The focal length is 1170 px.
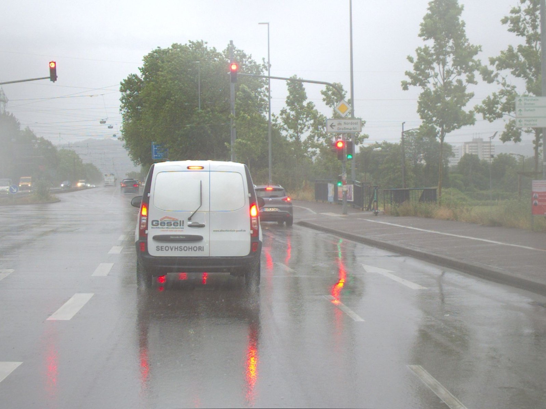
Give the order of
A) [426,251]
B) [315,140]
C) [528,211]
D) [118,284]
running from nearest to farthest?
[118,284], [426,251], [528,211], [315,140]

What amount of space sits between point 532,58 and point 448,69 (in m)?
11.4

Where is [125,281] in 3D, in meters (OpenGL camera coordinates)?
(-1.97, -1.02, -15.62)

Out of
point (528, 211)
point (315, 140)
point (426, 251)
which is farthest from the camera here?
point (315, 140)

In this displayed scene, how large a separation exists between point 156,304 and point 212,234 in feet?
3.93

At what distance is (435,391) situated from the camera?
8587 millimetres

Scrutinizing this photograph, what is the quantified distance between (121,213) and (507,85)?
798 inches

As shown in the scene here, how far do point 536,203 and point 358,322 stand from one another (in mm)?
20322

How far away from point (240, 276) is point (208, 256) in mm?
736

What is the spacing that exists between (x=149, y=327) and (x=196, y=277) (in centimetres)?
91

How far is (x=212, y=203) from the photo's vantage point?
15.7 meters

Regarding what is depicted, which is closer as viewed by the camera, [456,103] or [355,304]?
[456,103]

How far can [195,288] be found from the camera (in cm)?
1561

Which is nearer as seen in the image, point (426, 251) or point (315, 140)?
point (426, 251)

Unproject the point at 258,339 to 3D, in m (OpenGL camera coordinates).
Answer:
(-0.20, -1.81, -15.70)

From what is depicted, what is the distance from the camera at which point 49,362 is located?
9.66 m

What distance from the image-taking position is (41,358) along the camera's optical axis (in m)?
9.88

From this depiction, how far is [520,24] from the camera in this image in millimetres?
33059

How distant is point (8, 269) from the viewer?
74402 mm

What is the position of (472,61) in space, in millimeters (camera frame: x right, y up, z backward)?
(7497, 5333, -43988)

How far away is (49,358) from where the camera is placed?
9800mm

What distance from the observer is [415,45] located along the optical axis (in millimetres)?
50022

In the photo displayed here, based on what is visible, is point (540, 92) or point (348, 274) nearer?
point (540, 92)
